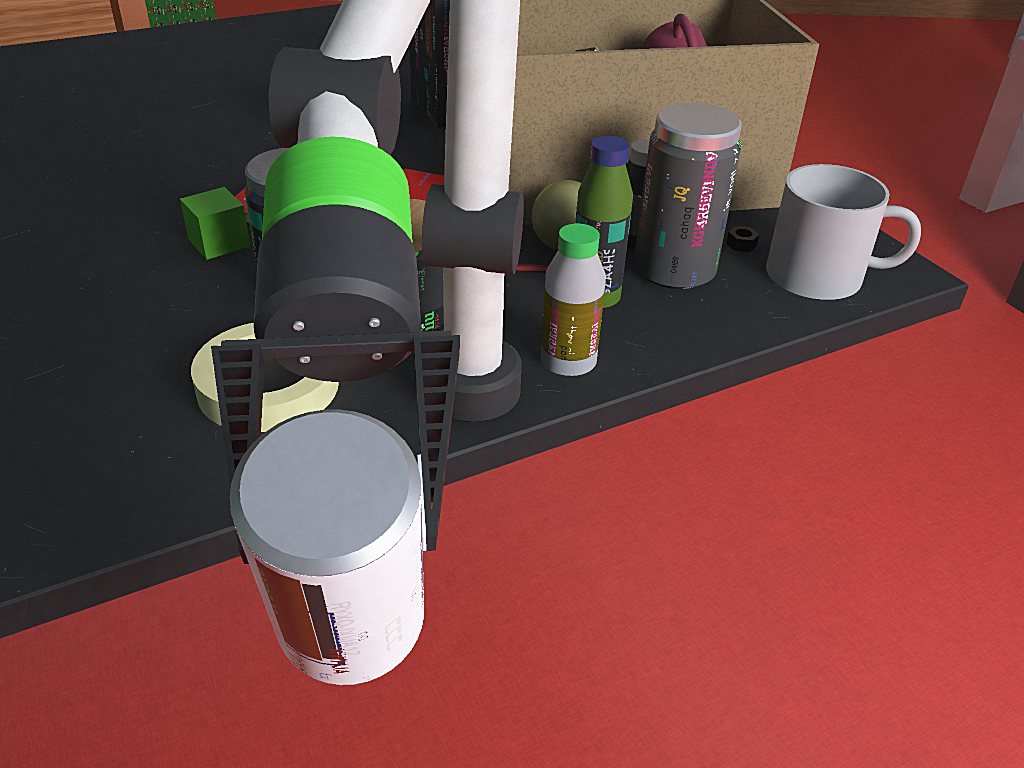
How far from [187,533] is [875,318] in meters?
0.600

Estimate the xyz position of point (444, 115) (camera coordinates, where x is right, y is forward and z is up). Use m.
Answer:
(-0.079, 1.108, 0.316)

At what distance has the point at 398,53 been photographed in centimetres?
53.0

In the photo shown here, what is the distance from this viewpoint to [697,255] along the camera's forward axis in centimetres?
83.1

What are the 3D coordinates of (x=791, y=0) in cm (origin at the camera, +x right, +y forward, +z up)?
(110.9, 373.9, 152.2)

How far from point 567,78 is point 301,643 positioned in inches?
24.75

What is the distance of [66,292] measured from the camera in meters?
0.824

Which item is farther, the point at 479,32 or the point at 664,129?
the point at 664,129

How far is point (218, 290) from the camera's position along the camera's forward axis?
2.736ft

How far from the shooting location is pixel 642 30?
104.1 cm

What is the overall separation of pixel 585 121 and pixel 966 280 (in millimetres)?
1693

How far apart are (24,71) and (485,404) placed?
0.899 meters

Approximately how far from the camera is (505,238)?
0.613 metres

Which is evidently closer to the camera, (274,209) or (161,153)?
(274,209)

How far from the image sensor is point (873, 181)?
33.26 inches

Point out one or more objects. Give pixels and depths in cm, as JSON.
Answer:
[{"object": "jar", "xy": [687, 194], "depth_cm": 79.2}, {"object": "bottle", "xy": [573, 303], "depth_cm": 71.1}]

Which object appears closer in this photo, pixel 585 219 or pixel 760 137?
pixel 585 219

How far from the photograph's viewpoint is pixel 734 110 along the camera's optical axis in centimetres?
90.6
